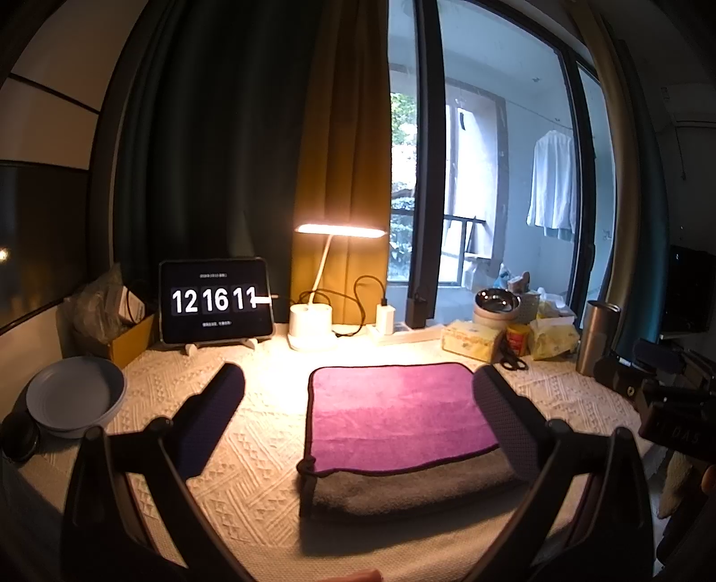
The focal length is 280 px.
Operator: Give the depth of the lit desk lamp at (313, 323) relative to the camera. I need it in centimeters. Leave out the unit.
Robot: 58.2
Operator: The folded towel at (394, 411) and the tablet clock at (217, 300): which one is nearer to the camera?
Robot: folded towel
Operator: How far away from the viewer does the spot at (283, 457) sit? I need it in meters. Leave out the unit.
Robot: 0.266
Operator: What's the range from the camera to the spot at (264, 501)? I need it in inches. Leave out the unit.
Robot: 7.8
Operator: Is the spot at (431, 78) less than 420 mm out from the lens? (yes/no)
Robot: no
